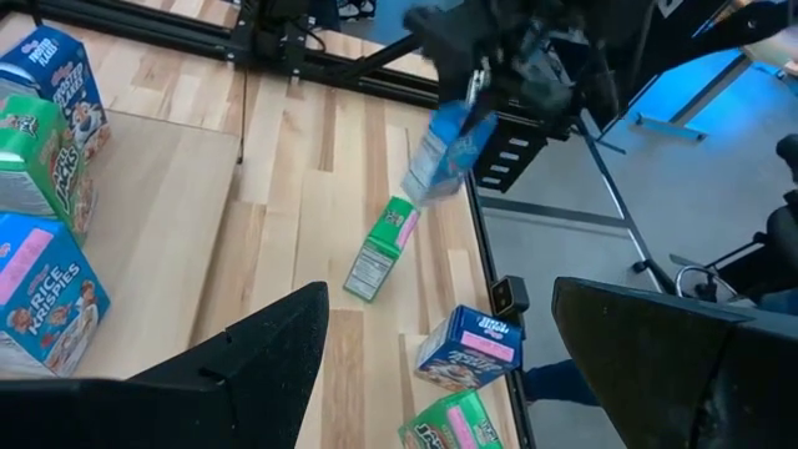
the green cereal box at <380, 250> sideways distance from gripper: 34 millimetres left
fingertips to the blue box at <469, 351> along approach axis: 241 millimetres
Image vertical correction to aim the fingers at the blue box at <469, 351>: down
